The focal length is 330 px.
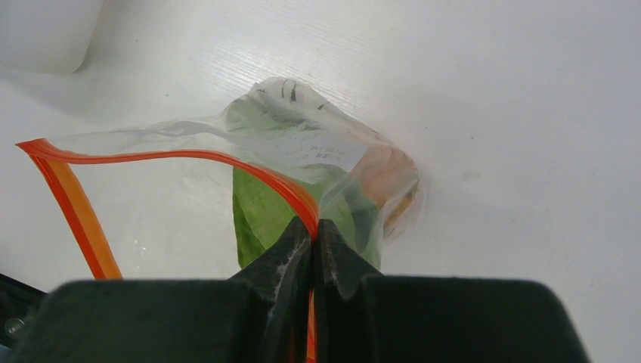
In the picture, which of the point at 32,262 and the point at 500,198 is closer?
the point at 500,198

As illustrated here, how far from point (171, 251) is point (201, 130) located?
0.520 ft

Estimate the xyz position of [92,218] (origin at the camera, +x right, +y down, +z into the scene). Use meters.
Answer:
(-0.284, 0.049, 0.407)

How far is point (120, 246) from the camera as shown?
409 mm

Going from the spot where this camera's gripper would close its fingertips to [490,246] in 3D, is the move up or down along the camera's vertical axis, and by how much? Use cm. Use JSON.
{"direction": "down", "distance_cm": 5.9}

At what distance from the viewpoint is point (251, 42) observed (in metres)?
0.36

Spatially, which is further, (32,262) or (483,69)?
(32,262)

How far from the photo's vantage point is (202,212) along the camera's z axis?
1.294 ft

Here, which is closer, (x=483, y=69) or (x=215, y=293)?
(x=215, y=293)

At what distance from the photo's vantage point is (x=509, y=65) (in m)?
0.35

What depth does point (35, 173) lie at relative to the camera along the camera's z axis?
40.3 cm

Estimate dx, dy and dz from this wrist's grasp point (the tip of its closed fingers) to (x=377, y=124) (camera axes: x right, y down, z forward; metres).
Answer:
(0.069, -0.081, 0.216)

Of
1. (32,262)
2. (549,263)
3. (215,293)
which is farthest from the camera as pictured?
(32,262)

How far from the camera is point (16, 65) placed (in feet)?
1.21

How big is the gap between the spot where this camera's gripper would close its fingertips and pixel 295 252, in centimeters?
5.0

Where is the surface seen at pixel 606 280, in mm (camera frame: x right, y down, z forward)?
(333, 115, 372)

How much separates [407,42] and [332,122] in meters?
0.12

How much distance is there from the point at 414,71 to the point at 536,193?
19.4 cm

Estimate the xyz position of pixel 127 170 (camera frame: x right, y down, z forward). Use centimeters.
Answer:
(-23.1, -1.2, 39.2)

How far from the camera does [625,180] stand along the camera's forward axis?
35.6cm

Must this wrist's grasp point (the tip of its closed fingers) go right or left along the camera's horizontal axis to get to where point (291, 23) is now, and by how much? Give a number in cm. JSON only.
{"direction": "left", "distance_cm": 2.7}

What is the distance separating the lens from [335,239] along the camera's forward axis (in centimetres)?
11.0

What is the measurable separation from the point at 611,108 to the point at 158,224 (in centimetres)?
53.2

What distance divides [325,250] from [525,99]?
0.35m

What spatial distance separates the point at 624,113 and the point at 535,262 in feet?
0.61

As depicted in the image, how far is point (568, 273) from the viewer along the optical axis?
37.4 centimetres

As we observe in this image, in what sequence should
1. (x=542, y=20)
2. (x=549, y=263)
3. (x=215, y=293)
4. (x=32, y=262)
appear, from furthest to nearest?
1. (x=32, y=262)
2. (x=549, y=263)
3. (x=542, y=20)
4. (x=215, y=293)
